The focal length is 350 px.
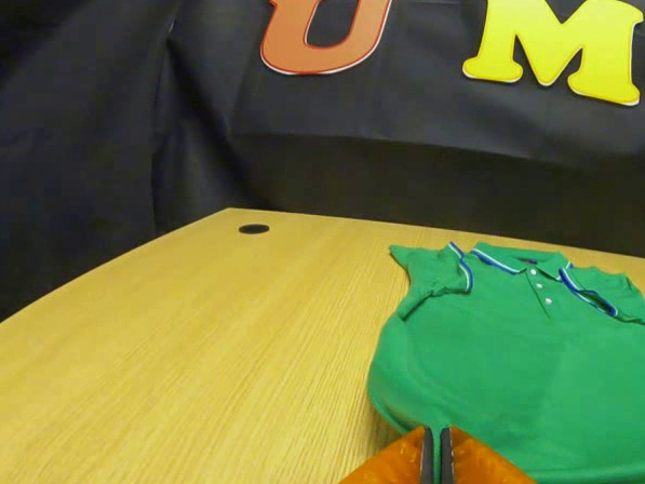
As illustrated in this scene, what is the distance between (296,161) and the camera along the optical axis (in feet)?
2.157

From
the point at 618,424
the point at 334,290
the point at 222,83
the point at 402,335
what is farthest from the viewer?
the point at 222,83

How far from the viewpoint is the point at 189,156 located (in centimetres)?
71.6

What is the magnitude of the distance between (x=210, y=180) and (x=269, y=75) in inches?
10.72

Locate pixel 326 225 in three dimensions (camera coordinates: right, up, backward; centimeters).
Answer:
(0.7, 3.3, -60.7)

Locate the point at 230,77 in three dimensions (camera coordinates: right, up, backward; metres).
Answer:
(-0.229, 0.400, -0.656)

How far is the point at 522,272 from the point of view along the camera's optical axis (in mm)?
398

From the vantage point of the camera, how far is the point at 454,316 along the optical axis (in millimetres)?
302

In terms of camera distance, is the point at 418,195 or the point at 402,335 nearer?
the point at 402,335

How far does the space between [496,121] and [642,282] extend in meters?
0.396

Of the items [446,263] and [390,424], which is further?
[446,263]

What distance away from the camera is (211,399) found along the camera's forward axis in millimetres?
205

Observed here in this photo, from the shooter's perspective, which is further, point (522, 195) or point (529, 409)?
point (522, 195)

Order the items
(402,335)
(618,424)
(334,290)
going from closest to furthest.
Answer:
(618,424)
(402,335)
(334,290)

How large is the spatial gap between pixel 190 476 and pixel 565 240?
659 mm

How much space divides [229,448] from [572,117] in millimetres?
684

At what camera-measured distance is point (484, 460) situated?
89 mm

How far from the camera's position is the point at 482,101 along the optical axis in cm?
51.7

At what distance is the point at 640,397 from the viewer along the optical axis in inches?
6.04

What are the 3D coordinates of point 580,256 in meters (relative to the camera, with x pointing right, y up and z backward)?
(0.427, -0.013, -0.463)

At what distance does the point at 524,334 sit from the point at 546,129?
441 millimetres

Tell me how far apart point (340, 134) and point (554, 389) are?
0.569 m

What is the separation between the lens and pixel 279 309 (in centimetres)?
31.9
